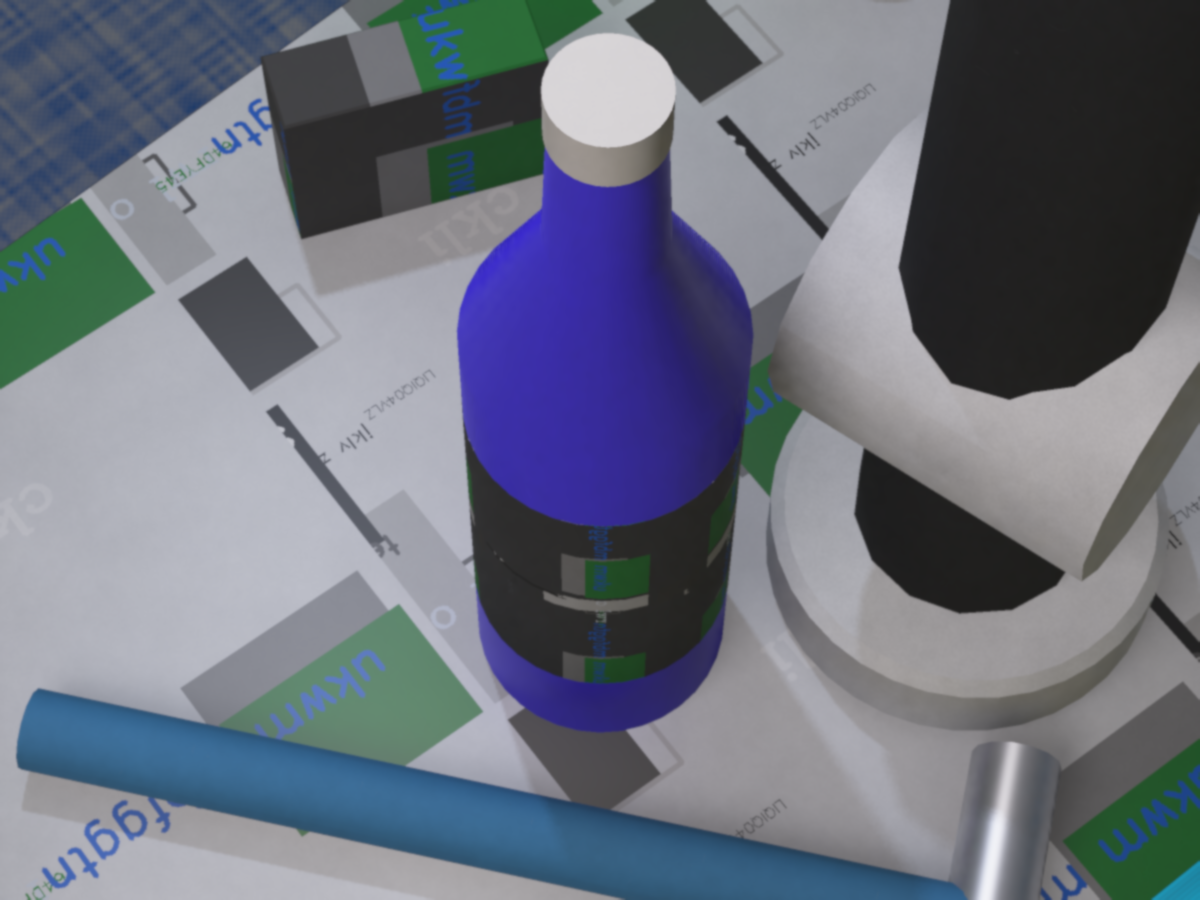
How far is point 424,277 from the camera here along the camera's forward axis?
1029mm

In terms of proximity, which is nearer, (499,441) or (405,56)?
(499,441)

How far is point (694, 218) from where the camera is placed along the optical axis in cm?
103.9

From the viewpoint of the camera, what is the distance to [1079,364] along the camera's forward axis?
2.619ft

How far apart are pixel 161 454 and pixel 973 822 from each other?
0.921 feet

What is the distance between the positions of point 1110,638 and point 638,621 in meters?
0.150

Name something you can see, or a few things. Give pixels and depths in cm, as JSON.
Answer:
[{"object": "box", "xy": [407, 113], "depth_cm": 98.7}]

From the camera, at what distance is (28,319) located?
102.1cm

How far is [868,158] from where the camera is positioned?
104.9 cm

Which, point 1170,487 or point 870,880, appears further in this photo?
point 1170,487

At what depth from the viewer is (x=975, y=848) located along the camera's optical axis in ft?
3.015

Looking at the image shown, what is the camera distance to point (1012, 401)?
0.815 meters

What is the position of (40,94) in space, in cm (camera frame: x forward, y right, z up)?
(105.8, -18.7, 11.9)

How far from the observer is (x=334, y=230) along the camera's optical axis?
103.5cm

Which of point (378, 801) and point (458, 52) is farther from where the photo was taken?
point (458, 52)

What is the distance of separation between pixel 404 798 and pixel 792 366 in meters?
0.182

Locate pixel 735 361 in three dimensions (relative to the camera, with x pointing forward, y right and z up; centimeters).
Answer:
(79.8, 3.4, 2.2)

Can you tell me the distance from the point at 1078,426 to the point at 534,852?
217 mm
